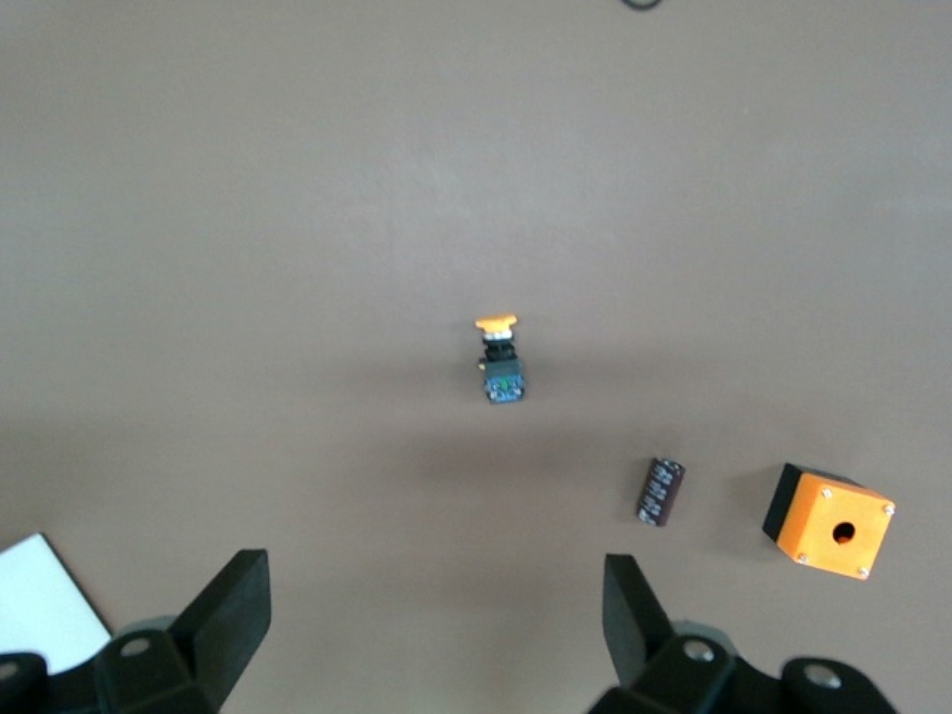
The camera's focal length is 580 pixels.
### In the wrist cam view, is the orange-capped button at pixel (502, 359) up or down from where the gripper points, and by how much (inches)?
Up 0.6 inches.

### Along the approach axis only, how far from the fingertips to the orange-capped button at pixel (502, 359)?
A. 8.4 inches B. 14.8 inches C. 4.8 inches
B

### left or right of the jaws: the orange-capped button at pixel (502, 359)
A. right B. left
A

